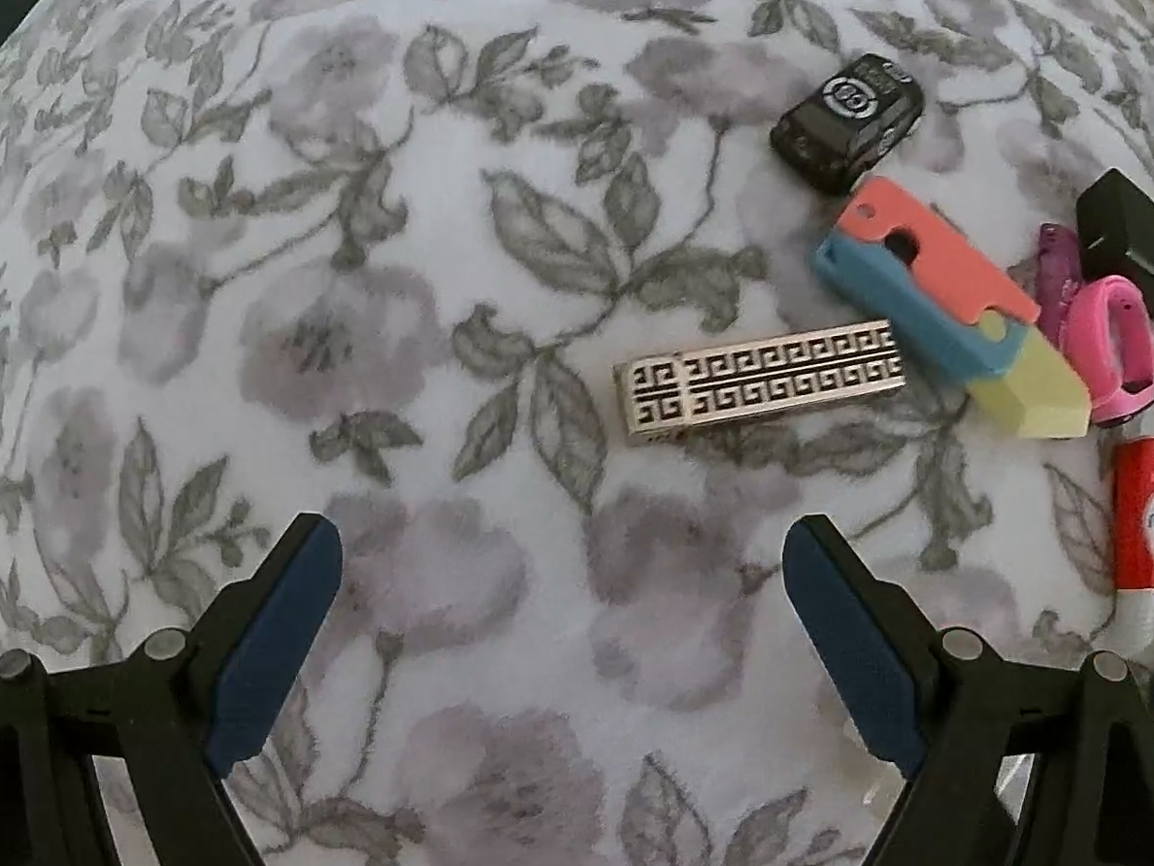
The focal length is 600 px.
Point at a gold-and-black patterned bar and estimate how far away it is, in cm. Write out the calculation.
Location: (671, 394)
Opposite edges: (753, 341), (768, 415)
Span in pixels = √((768 − 753)² + (415 − 341)²) = 76 px
Real span ≈ 2.0 cm
Distance from the camera = focal length × real span ÷ span in pixels = 600 × 2.0 ÷ 76 = 15.8 cm
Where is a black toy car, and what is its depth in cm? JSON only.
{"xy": [865, 110], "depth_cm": 16.1}
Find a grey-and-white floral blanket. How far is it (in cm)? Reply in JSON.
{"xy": [320, 201], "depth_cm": 19.8}
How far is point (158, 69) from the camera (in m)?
0.243
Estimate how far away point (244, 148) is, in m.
0.212
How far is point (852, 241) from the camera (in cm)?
15.6
